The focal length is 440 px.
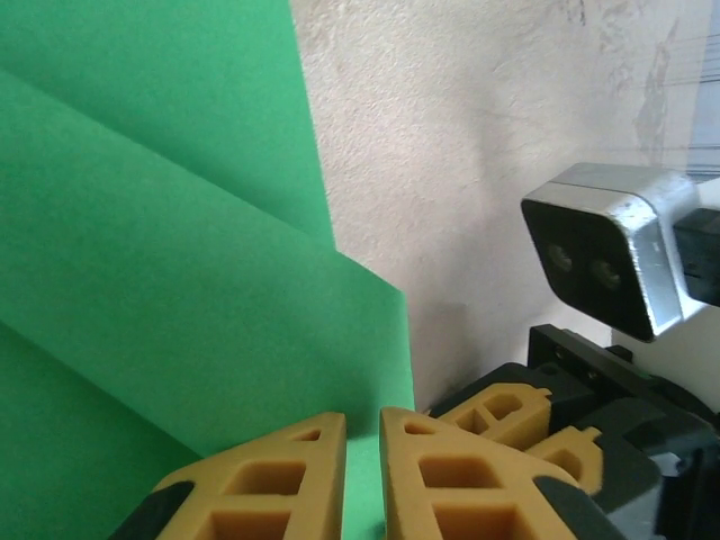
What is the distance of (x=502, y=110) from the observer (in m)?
0.157

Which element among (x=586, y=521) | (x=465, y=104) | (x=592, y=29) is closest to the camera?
(x=586, y=521)

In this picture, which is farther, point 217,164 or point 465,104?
point 465,104

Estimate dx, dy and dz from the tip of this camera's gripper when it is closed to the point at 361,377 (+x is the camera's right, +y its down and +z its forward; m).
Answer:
(0.001, -0.010, 0.003)

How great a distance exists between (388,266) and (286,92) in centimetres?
5.5

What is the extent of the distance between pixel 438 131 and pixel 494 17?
0.049 meters

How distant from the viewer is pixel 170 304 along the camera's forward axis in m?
0.070

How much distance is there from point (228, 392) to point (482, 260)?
114 millimetres

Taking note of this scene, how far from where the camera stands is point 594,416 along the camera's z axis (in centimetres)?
12.1

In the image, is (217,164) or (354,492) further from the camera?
(354,492)

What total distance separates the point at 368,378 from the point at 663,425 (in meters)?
0.080

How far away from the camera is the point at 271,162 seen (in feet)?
0.290

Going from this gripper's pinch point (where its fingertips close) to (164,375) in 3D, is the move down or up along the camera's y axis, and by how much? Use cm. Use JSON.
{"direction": "up", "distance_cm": 1.7}

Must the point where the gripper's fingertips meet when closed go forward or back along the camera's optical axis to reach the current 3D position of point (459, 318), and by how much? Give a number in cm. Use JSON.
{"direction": "forward", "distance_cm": 6.5}

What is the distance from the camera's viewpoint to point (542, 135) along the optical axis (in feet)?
0.612

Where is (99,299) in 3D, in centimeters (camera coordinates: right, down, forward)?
(-3.7, 0.5, 6.3)

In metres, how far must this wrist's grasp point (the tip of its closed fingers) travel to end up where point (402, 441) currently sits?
0.021

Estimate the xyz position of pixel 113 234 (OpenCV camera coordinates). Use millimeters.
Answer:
(-35, -5, 63)

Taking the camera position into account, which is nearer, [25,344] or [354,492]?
[25,344]

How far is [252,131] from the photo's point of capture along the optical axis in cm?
8.4

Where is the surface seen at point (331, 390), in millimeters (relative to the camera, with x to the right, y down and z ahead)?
(-5, 26, 91)

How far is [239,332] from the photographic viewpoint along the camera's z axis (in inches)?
3.05

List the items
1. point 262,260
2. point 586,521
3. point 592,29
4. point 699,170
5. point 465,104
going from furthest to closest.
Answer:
point 699,170
point 592,29
point 465,104
point 262,260
point 586,521

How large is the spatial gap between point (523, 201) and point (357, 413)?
3.24 inches

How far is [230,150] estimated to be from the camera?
81 mm

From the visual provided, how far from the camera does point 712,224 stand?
0.095 meters

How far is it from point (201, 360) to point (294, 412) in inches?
0.88
